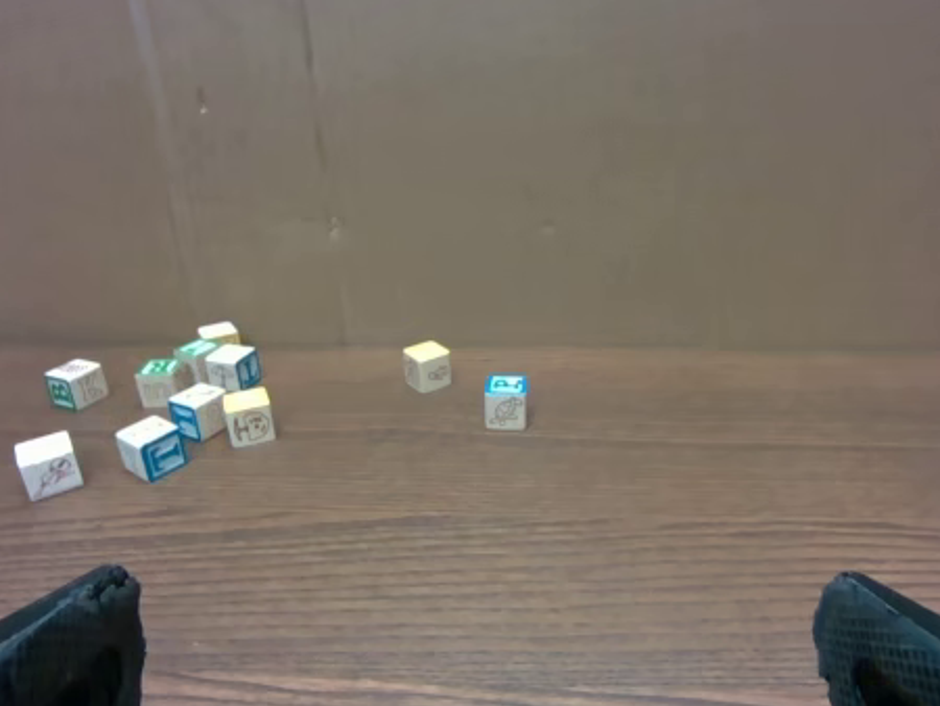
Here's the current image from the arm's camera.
Q1. How much left-right adjustment before the fingers are lined up with the stray cube at (151, 443)?
Options: right: 22.7 centimeters | left: 22.7 centimeters
A1. left: 22.7 centimeters

Q2. Does the TCP fall short of the white cube at (44, 454) after 52 centimeters along its heading?
Options: Yes | No
A2. No

Q3. Sideways distance, fingertips to the white cube at (44, 454)?
Options: right: 28.6 centimeters | left: 28.6 centimeters
A3. left: 28.6 centimeters

Q4. With 22 centimeters more along my pointing direction, would I still be short of the stray cube at (151, 443)?
Options: Yes | No
A4. Yes

